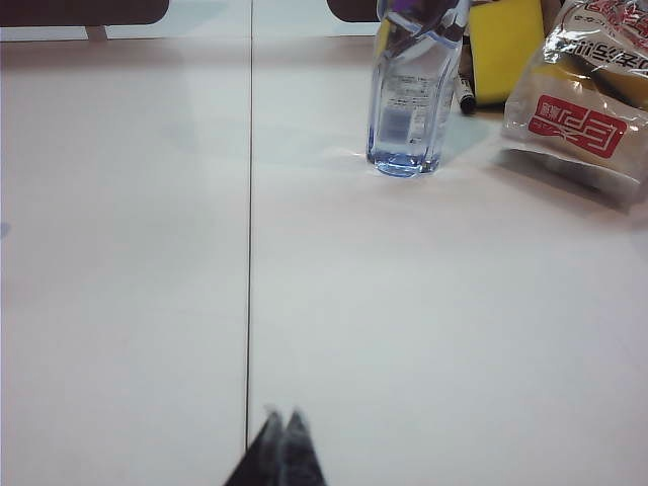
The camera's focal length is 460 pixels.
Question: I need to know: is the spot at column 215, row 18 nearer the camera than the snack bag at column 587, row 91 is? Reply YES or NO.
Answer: NO

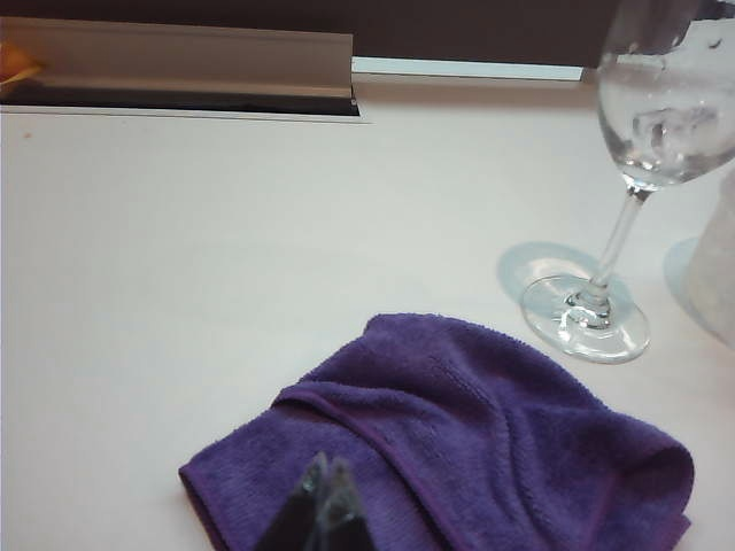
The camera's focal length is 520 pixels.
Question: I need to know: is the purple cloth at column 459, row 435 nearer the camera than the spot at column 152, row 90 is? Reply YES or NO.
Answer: YES

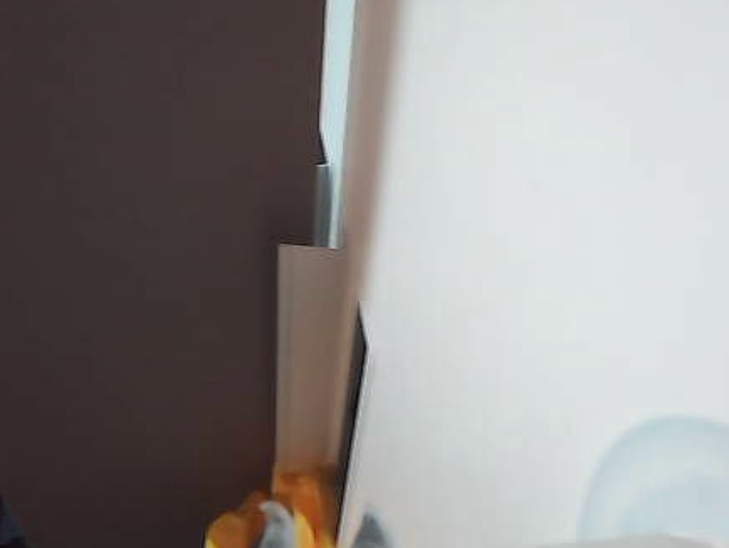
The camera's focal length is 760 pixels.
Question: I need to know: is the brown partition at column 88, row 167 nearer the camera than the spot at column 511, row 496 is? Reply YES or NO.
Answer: NO

